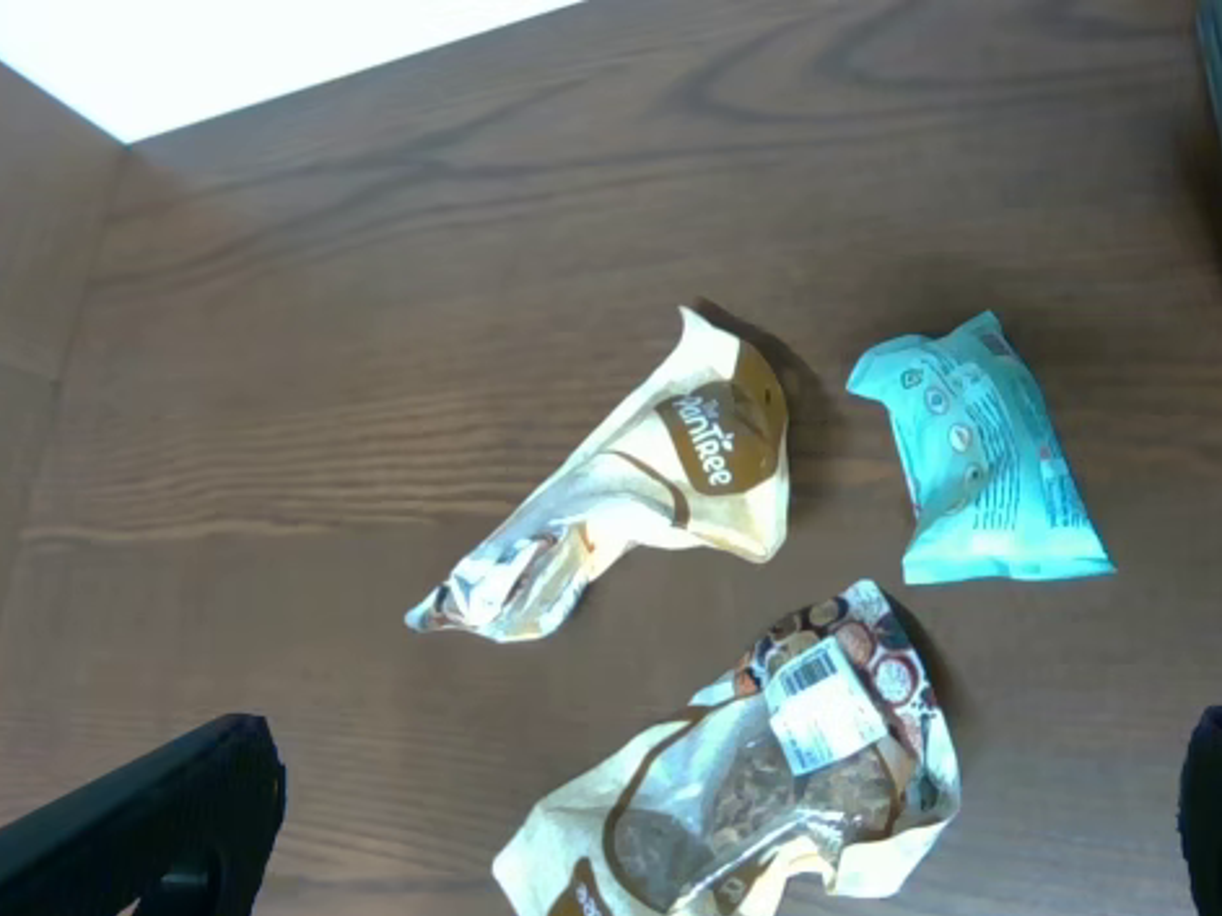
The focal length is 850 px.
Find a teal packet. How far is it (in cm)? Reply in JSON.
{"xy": [1002, 520], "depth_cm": 32.7}
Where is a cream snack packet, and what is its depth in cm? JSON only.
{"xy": [668, 481], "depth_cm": 37.3}
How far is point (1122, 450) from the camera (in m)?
0.35
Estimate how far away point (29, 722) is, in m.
0.56
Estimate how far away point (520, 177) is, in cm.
52.8
